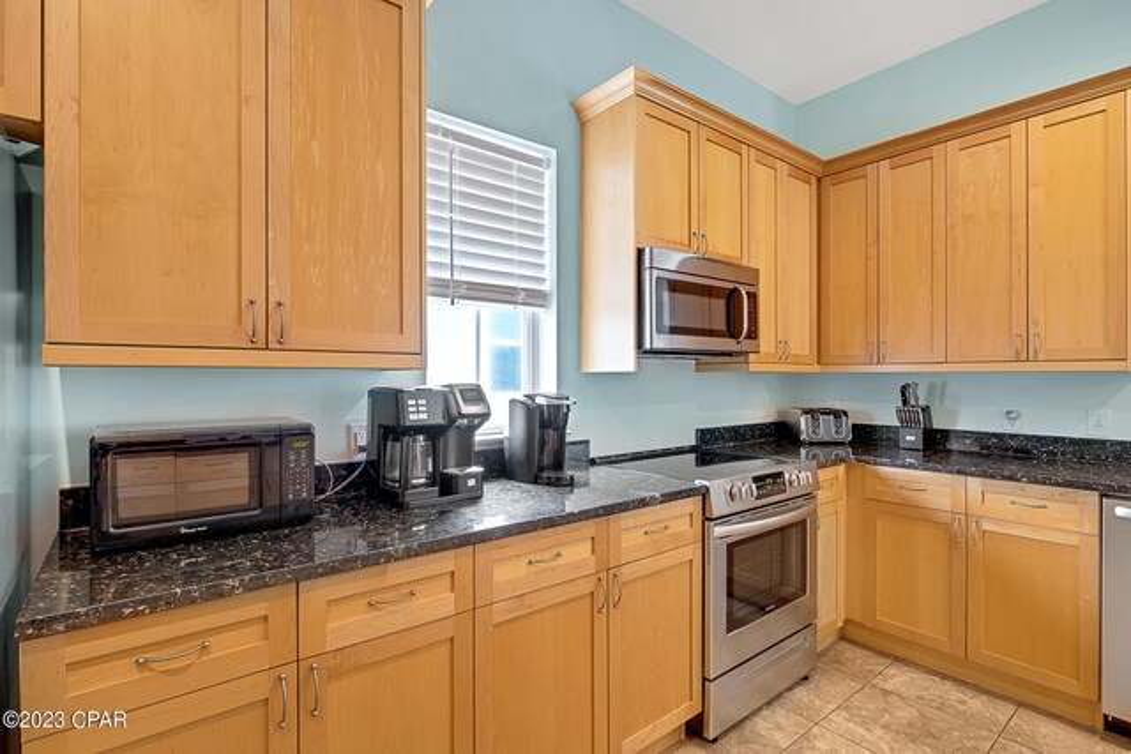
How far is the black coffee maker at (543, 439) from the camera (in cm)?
203.9
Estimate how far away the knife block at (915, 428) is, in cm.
297.1
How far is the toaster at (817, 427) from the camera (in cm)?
316.6
